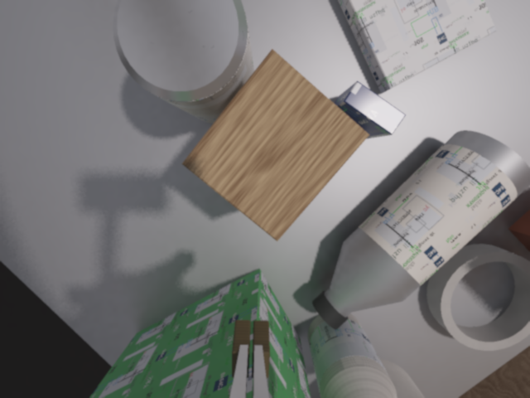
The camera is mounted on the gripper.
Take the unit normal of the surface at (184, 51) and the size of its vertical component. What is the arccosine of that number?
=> About 0°.
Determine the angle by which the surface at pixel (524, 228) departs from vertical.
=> About 0°.
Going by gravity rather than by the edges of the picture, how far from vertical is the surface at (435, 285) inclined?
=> About 0°.
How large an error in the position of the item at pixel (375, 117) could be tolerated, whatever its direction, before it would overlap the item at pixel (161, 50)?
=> About 6.6 centimetres.
